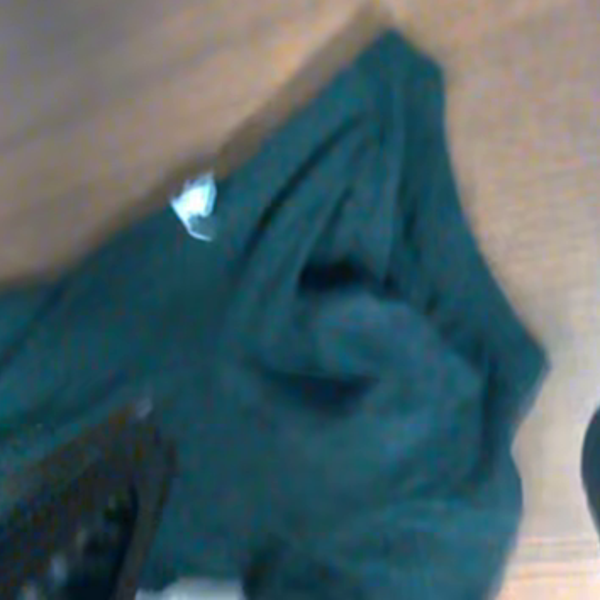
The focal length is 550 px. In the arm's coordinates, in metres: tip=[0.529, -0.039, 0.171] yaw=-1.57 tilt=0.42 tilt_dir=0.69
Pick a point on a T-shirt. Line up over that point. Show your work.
T-shirt: at (329, 353)
Spot straight below the gripper: (477, 326)
Offset right in the image ≈ -0.076 m
Offset up in the image ≈ -0.018 m
Image right, in the arm's axes = (cos(yaw), sin(yaw)) = (cos(-1.57), sin(-1.57)) = (0.001, -1.000)
Image up, in the arm's axes = (-sin(yaw), cos(yaw)) = (1.000, 0.001)
Move = offset right * image right + offset up * image up = -0.076 * (0.001, -1.000) + (-0.018) * (1.000, 0.001) = (-0.018, 0.076) m
Goal = tip + move = (0.529, -0.039) + (-0.018, 0.076) = (0.511, 0.037) m
Distance to move = sqrt((-0.018)^2 + 0.076^2) = 0.078 m
Already lined up (within 0.02 m)? 0.078 >= 0.02, so no
